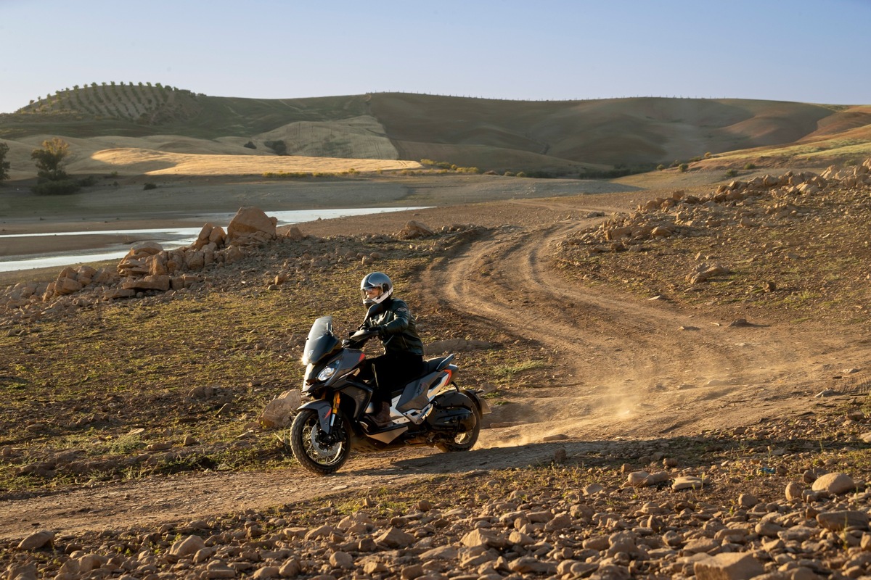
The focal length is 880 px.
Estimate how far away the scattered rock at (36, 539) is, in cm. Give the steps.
Endpoints: (17, 546), (54, 535)
Actual span ≈ 26.7 cm
Span in pixels = √((54 − 17)² + (546 − 535)²) = 39 px
Distance = focal length × actual span / span in pixels = 880 × 26.7 / 39 = 602.5 cm
